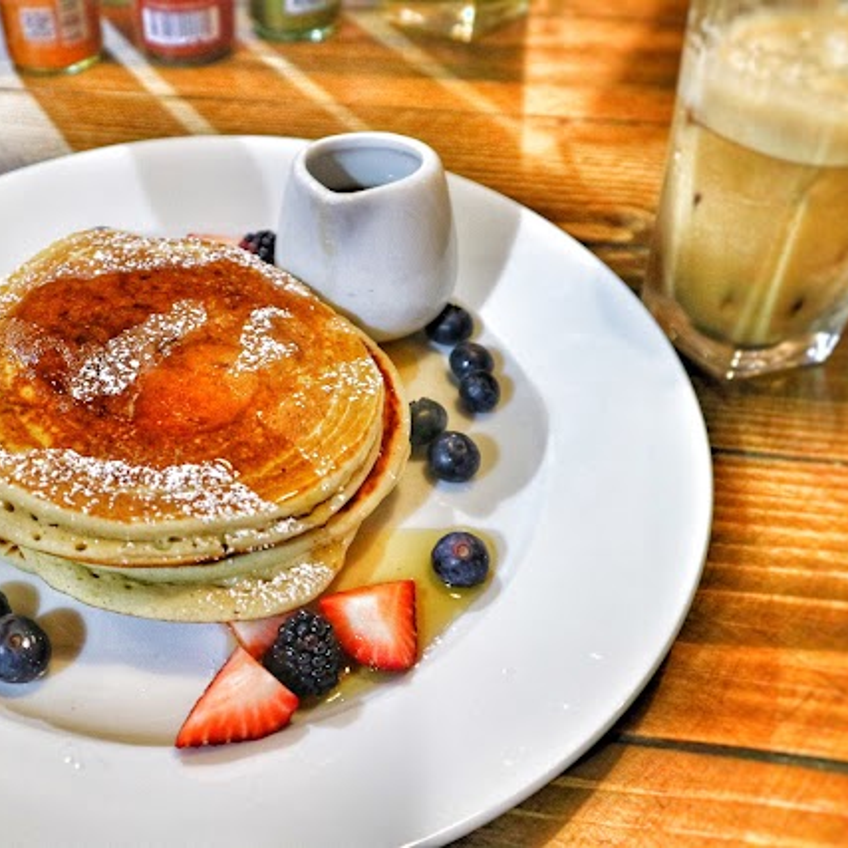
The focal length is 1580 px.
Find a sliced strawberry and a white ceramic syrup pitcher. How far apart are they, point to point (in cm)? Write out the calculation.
Sliced strawberry: pixel (237, 706), depth ≈ 38.9 cm
White ceramic syrup pitcher: pixel (370, 229), depth ≈ 46.7 cm
Gap across the image ≈ 13.2 cm
Depth gap = 46.7 − 38.9 = 7.8 cm
Distance = √(gap across the image² + depth gap²) = √(13.2² + 7.8²) = 15.3 cm
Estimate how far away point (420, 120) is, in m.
0.620
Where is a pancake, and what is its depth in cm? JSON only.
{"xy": [165, 425], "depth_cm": 42.5}
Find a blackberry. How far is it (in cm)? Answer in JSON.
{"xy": [306, 654], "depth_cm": 39.7}
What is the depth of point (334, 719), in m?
0.388
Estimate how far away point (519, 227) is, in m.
0.512
